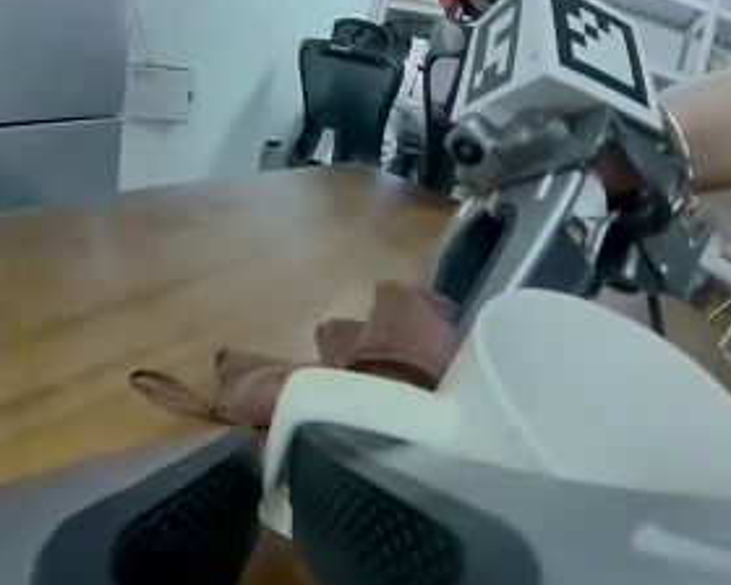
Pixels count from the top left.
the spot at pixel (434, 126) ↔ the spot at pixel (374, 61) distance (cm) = 50
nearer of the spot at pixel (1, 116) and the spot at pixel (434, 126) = spot at pixel (1, 116)
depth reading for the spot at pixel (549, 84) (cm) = 15
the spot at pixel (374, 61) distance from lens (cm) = 140
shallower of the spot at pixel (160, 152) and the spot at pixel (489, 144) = spot at pixel (489, 144)
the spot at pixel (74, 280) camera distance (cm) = 19
